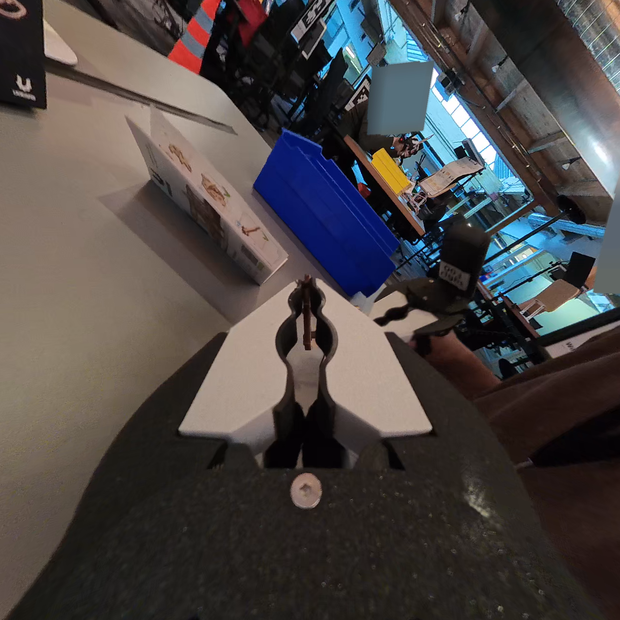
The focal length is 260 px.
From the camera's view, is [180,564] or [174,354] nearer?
[180,564]

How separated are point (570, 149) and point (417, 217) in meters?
5.443

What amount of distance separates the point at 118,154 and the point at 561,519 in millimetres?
526

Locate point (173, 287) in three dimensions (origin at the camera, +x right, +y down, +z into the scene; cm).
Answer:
(-11.9, -2.0, 22.6)

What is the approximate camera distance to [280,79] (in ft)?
9.064

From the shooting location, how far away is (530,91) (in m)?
4.677

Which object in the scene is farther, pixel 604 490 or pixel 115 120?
pixel 115 120

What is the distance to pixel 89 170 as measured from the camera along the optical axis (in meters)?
0.232

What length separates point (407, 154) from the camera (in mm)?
2077

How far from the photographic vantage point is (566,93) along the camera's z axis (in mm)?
2905

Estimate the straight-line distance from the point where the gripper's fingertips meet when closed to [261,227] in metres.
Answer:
0.113

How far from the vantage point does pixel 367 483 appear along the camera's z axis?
5.1 cm

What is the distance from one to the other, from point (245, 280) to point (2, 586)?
0.815ft

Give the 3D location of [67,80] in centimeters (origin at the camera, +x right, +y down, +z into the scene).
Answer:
(-25.9, -24.5, 27.8)

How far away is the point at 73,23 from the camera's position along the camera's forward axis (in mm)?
346

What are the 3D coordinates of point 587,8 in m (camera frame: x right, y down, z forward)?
(2.416, -2.630, 2.267)

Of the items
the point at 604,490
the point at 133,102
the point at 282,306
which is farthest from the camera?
the point at 133,102

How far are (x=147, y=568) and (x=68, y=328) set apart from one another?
17.0cm

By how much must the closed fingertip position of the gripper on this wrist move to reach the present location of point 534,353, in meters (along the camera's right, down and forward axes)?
(0.515, 0.114, 0.444)

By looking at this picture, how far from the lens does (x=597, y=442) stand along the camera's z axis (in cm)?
25.2

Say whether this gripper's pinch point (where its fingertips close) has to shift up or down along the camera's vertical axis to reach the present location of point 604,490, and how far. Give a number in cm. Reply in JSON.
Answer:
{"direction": "down", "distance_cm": 16.7}

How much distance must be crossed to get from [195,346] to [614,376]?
417 millimetres

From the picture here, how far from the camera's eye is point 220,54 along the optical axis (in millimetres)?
2834

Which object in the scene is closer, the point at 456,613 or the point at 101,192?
the point at 456,613

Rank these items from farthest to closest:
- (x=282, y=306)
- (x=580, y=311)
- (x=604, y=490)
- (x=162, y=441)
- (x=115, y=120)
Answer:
(x=580, y=311) → (x=115, y=120) → (x=604, y=490) → (x=282, y=306) → (x=162, y=441)

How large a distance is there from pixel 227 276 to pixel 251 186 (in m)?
0.250

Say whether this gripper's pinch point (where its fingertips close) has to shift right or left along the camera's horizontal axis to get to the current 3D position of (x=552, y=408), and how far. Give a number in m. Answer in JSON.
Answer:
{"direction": "right", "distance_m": 0.268}
